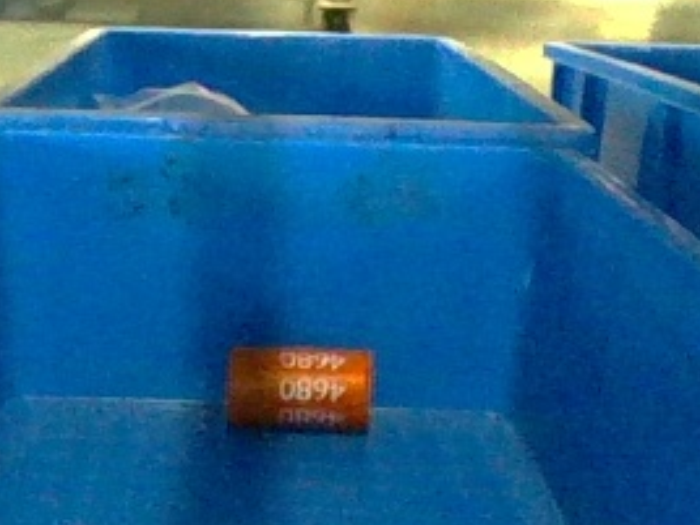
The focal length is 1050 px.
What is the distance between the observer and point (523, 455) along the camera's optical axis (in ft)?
1.836

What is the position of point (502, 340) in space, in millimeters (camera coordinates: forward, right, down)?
(591, 83, 44)

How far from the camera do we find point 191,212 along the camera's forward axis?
1.841ft

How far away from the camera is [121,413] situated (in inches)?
22.40

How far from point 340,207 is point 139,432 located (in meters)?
0.162

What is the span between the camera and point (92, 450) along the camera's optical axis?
1.747 ft

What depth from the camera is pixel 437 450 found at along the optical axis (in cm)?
56.1

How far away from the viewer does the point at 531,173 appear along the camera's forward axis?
0.569 m

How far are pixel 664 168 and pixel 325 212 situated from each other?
0.301 meters

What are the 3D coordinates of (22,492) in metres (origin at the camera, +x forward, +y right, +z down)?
(0.491, -0.159, 0.112)

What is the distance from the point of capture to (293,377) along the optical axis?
0.549 m

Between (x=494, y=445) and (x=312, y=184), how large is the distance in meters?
0.171

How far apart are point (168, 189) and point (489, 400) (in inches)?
8.47

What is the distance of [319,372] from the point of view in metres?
0.551

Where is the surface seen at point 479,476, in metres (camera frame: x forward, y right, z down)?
(0.539, 0.065, 0.110)

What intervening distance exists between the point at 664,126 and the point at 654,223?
13.35 inches

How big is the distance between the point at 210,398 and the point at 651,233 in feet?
0.874

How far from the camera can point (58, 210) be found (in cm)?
55.5
